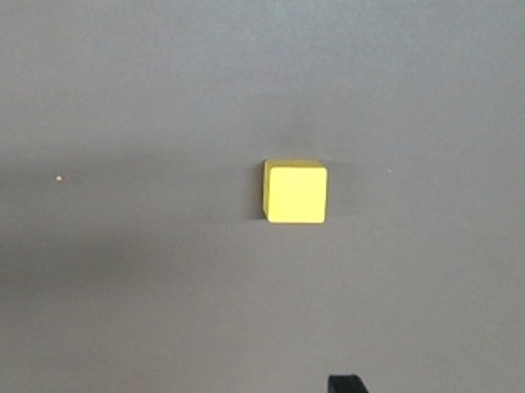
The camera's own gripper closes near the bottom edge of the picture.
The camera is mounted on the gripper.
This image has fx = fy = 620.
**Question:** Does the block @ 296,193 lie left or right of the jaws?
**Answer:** Should be right.

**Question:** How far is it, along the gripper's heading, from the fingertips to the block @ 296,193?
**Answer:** About 0.385 meters, forward only.

